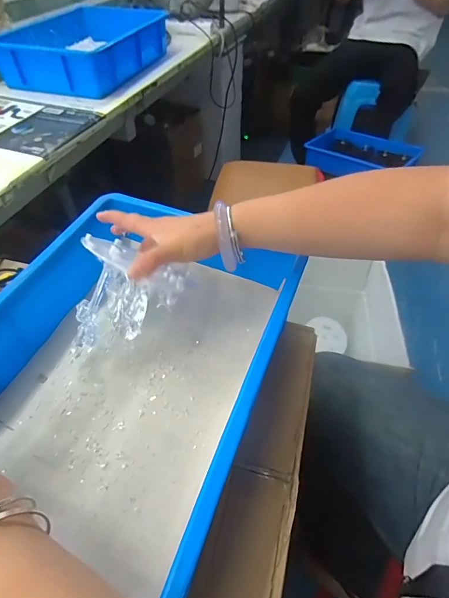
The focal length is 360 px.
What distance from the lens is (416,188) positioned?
303mm

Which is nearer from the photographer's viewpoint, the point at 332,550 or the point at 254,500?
the point at 254,500

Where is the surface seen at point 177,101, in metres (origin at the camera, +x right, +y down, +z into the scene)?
(-0.206, -0.873, 1.598)

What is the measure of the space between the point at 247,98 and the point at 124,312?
2.018m

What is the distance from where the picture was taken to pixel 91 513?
310 mm

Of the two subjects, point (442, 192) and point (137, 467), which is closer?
point (442, 192)

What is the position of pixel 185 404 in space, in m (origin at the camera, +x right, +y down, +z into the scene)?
(-0.041, 0.112, 0.381)

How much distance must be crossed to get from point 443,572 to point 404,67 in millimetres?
1715

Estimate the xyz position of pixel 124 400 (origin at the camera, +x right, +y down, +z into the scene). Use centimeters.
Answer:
(-10.6, 10.7, 37.9)

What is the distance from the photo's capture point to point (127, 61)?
0.790 meters

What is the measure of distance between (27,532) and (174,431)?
170 mm

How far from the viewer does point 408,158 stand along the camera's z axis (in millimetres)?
1423

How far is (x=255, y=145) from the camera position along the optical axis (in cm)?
212.0

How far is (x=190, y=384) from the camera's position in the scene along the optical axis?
397 millimetres

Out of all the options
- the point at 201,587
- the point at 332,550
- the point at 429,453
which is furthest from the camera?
the point at 332,550

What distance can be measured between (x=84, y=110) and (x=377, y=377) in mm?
729

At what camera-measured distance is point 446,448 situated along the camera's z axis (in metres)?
0.435

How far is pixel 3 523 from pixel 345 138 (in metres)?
1.668

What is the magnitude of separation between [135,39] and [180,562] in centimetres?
91.9

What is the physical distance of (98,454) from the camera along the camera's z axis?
346mm

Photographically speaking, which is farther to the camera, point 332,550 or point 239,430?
point 332,550

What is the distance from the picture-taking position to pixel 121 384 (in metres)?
0.391

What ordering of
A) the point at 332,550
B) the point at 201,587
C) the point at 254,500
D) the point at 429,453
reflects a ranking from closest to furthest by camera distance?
1. the point at 201,587
2. the point at 254,500
3. the point at 429,453
4. the point at 332,550
